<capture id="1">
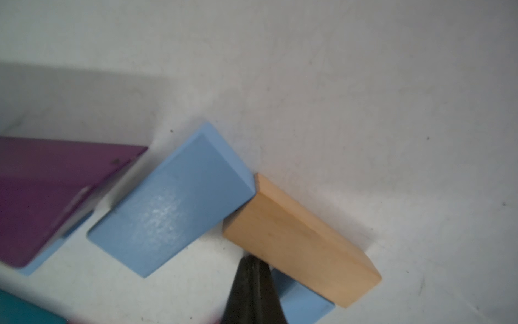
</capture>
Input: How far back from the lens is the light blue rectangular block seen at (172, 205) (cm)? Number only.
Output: 6.4
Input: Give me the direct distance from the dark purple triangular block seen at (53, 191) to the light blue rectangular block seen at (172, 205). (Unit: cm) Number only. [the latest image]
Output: 3.0
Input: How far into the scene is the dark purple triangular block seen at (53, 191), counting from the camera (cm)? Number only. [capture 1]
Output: 4.5
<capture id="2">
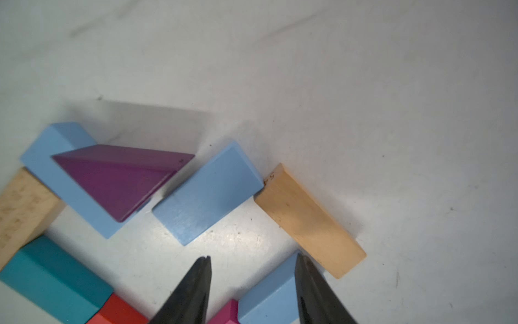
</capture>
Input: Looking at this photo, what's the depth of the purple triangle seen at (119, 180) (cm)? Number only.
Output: 8.2
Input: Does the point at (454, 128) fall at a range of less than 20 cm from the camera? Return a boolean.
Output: true
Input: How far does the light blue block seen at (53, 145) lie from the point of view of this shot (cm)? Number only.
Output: 9.1
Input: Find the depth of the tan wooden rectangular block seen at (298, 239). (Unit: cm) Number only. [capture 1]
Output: 7.4
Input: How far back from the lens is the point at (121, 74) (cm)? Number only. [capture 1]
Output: 6.2
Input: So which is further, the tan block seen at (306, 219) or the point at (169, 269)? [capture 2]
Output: point at (169, 269)
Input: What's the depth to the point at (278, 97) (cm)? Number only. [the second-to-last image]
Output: 7.0
